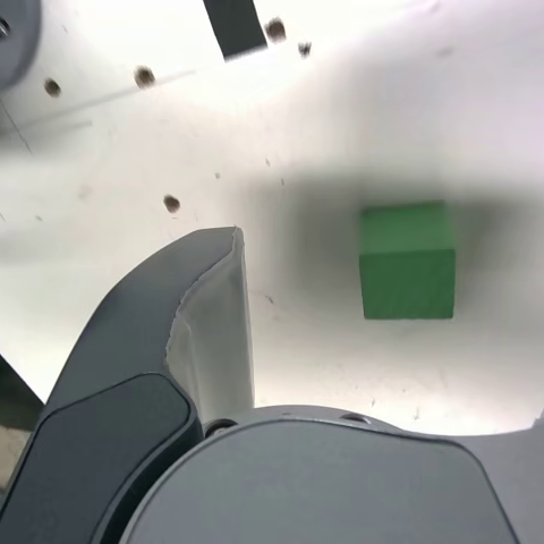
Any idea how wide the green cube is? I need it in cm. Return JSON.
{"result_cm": 3.7}
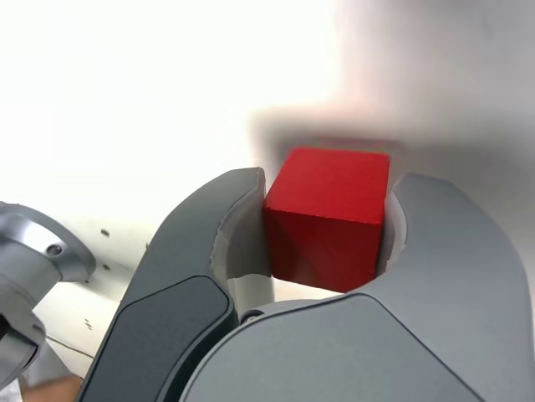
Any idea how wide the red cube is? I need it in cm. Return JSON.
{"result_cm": 3.7}
